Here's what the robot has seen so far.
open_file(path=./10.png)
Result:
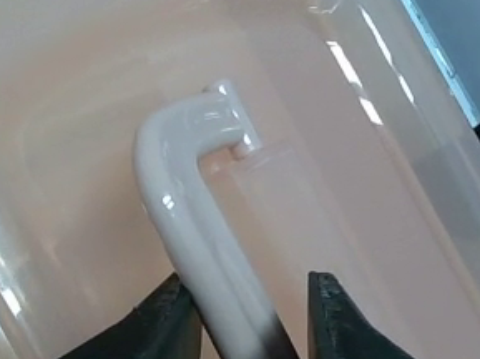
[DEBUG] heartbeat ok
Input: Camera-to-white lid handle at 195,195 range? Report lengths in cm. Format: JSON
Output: {"estimate_cm": 13.3}
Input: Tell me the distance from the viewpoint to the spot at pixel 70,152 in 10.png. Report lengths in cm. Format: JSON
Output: {"estimate_cm": 22.8}
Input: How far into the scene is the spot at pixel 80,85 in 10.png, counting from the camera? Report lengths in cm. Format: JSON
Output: {"estimate_cm": 24.0}
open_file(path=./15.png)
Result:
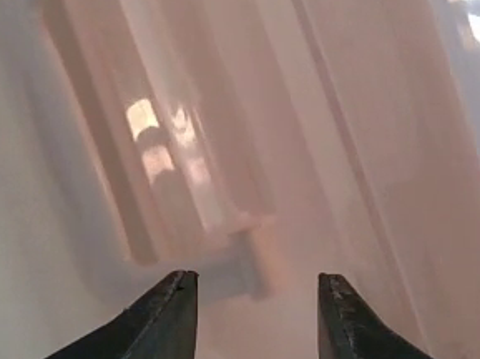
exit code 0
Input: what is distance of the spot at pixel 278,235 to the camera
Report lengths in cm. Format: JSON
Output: {"estimate_cm": 17.6}
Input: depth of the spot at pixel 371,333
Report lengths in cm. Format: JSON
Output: {"estimate_cm": 10.1}
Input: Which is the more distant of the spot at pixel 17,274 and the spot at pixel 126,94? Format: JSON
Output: {"estimate": "spot at pixel 17,274"}
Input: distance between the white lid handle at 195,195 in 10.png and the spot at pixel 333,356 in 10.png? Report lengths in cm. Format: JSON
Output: {"estimate_cm": 5.2}
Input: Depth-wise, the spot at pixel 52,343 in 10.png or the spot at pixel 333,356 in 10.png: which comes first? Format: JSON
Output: {"estimate": "spot at pixel 333,356 in 10.png"}
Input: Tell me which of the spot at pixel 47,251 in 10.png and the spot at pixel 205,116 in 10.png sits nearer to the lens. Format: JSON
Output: {"estimate": "spot at pixel 205,116 in 10.png"}
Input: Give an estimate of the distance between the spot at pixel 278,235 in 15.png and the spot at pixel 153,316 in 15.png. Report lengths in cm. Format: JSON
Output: {"estimate_cm": 7.1}
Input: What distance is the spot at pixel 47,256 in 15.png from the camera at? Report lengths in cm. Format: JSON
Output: {"estimate_cm": 28.9}
